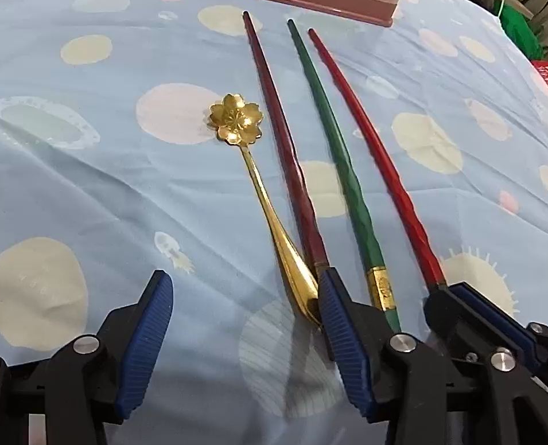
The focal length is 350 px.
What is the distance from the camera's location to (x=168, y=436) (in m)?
0.102

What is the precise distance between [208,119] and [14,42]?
0.526 ft

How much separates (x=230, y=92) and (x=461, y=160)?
0.156 metres

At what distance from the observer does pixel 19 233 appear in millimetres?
119

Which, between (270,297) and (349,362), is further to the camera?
(270,297)

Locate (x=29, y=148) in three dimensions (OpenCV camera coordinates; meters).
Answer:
(-0.118, -0.033, 0.139)

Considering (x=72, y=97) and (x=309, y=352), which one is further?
(x=72, y=97)

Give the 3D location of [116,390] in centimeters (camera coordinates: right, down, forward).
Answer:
(-3.4, 3.8, 6.6)

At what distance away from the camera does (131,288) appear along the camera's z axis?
12.4cm

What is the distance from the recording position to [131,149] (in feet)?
0.503

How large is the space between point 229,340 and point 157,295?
3.5 centimetres

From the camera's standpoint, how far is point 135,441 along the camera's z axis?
0.097m

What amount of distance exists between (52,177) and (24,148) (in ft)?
0.088

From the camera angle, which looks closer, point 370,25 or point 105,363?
point 105,363

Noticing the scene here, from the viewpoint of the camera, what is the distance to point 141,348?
0.277 ft

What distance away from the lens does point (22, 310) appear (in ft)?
0.349

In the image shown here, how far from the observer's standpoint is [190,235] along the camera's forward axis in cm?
14.1

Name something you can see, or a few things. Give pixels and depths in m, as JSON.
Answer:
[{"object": "table", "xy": [26, 178], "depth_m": 0.131}, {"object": "gold spoon", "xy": [264, 190], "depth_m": 0.160}]
